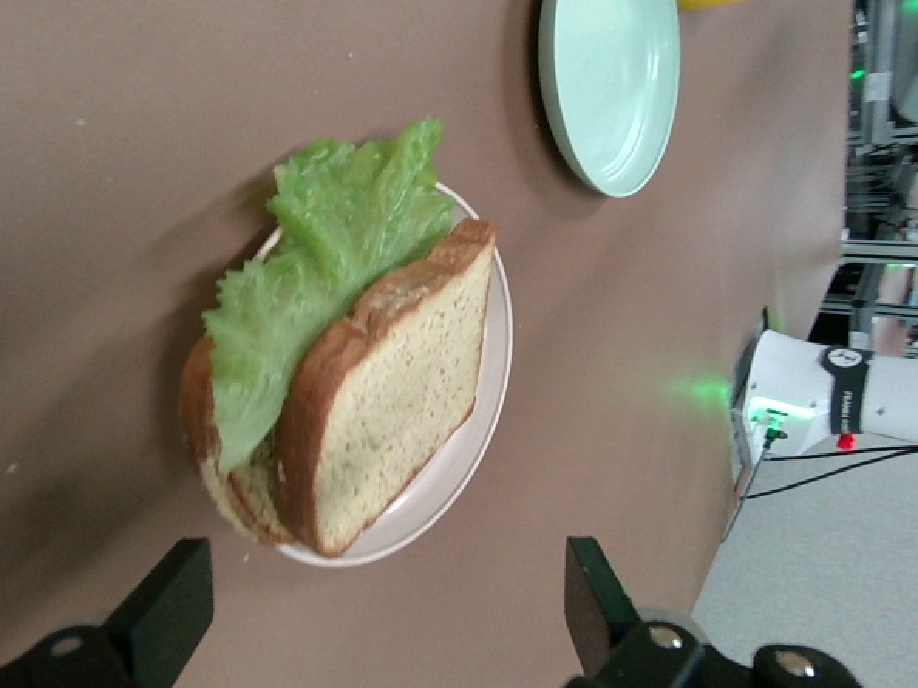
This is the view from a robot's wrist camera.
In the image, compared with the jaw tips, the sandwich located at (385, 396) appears higher.
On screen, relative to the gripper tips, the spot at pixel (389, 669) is lower.
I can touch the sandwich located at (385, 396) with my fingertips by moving 0.01 metres left, 0.02 metres up and 0.09 metres forward.
